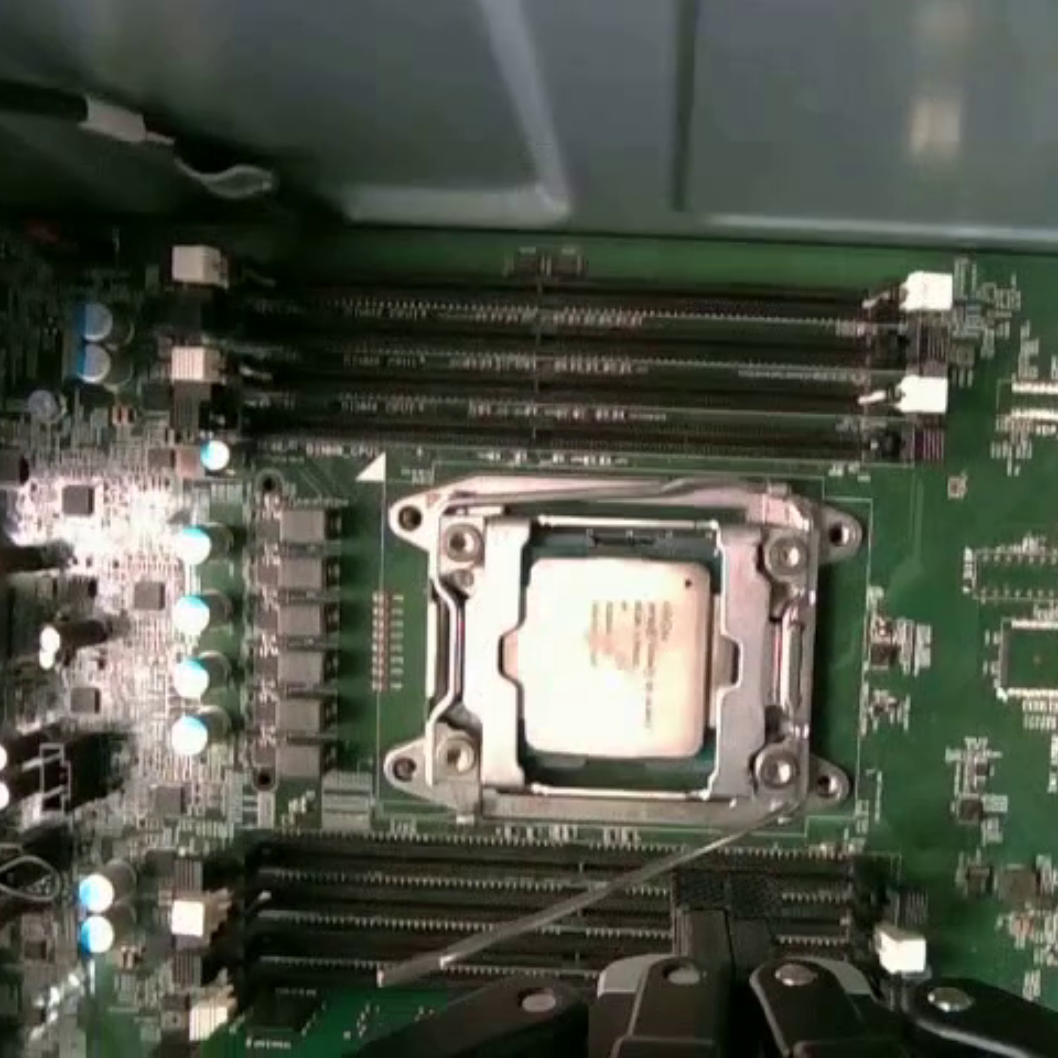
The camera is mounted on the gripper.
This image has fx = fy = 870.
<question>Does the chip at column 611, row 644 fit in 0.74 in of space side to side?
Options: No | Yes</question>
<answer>No</answer>
